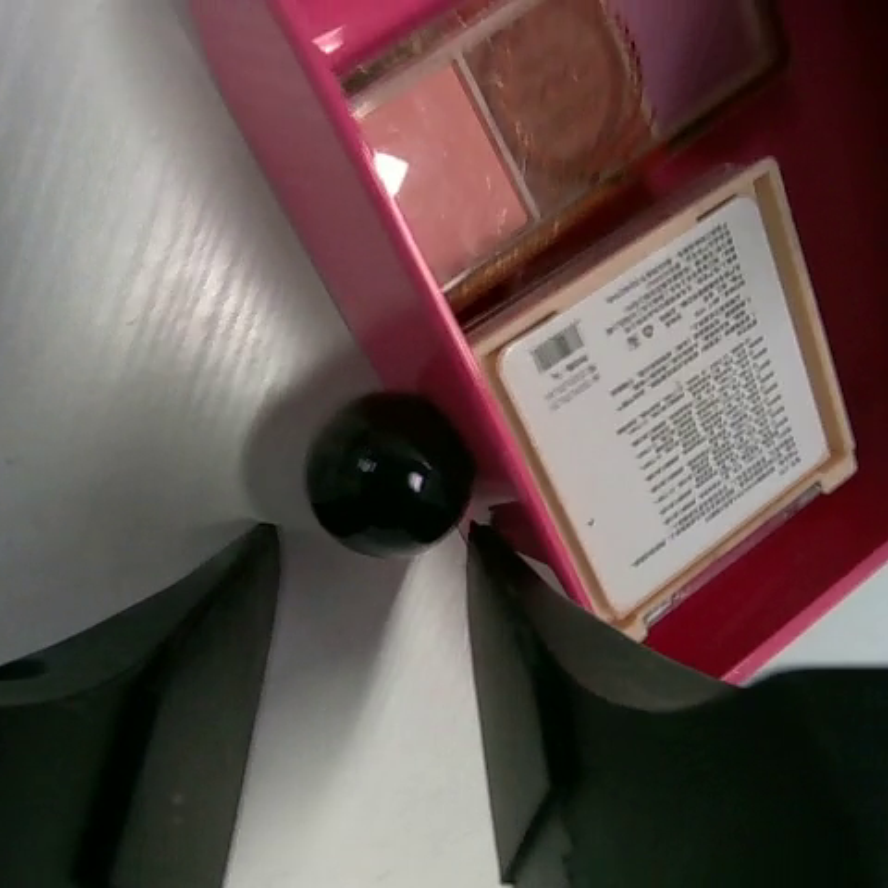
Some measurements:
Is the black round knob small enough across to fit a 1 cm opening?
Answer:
no
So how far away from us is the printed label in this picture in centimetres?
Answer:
It's about 12.7 cm away.
